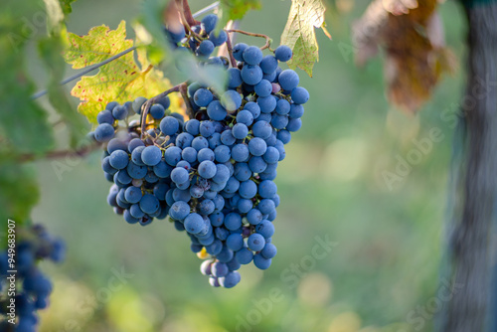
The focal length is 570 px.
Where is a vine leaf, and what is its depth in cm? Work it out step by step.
Position in the image: (110, 74)
Opposite edges: (67, 46), (156, 94)
Size in the image = √((156 - 67)² + (94 - 46)²) = 101 px
Real size ≈ 7.3 cm
Depth = focal length · real size / size in the image = 570 · 7.3 / 101 = 41.2 cm
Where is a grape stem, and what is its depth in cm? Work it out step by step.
Position in the image: (153, 101)
Opposite edges: (141, 137), (182, 83)
Size in the image = √((182 - 141)² + (137 - 83)²) = 68 px
Real size ≈ 4.4 cm
Depth = focal length · real size / size in the image = 570 · 4.4 / 68 = 36.9 cm
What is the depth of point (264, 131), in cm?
36.9
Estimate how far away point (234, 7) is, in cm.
33.1
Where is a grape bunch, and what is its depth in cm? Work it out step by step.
Position in the image: (210, 156)
Opposite edges: (202, 271), (242, 43)
Size in the image = √((242 - 202)² + (271 - 43)²) = 231 px
Real size ≈ 15.2 cm
Depth = focal length · real size / size in the image = 570 · 15.2 / 231 = 37.5 cm
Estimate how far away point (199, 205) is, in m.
0.370
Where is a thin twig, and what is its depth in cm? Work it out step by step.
Position in the image: (61, 153)
Opposite edges: (17, 159), (100, 145)
Size in the image = √((100 - 17)² + (159 - 145)²) = 84 px
Real size ≈ 4.9 cm
Depth = focal length · real size / size in the image = 570 · 4.9 / 84 = 33.2 cm
